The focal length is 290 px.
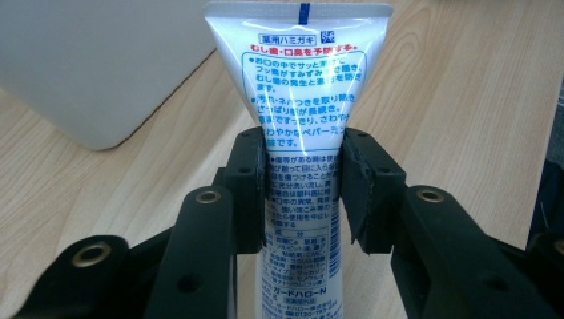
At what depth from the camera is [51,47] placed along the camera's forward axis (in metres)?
0.129

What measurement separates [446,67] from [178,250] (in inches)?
9.88

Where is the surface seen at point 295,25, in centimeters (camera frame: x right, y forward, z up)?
(0.5, 9.2, 4.3)

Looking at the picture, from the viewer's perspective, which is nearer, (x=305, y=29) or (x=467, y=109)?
(x=305, y=29)

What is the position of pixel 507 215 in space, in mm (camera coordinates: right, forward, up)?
(141, 178, -36)

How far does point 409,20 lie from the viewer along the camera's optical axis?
0.842ft

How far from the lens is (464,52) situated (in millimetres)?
238

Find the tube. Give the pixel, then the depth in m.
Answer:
(305,120), 0.097 m

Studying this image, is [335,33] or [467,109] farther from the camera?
[467,109]

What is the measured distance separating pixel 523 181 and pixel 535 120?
5.4 centimetres

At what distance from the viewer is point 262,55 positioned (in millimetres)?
94

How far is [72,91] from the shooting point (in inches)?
5.87

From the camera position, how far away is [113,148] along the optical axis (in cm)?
20.2

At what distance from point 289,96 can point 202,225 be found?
0.170ft

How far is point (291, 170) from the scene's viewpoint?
10.0 centimetres

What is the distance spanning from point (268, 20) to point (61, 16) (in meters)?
0.101

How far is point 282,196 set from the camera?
0.336 ft

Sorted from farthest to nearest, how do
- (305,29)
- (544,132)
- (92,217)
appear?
(544,132)
(92,217)
(305,29)
